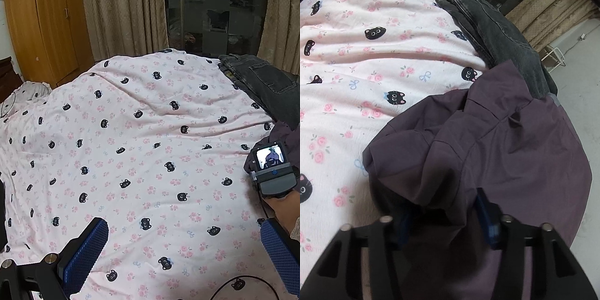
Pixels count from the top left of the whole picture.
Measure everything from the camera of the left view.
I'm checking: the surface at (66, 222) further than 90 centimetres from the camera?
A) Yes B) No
B
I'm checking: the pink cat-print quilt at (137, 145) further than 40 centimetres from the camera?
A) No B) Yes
B
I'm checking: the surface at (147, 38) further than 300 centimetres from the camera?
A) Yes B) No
B
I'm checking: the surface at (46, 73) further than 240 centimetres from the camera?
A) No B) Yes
A
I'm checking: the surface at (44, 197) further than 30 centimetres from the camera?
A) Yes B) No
A
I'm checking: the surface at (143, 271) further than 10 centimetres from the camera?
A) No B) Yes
B
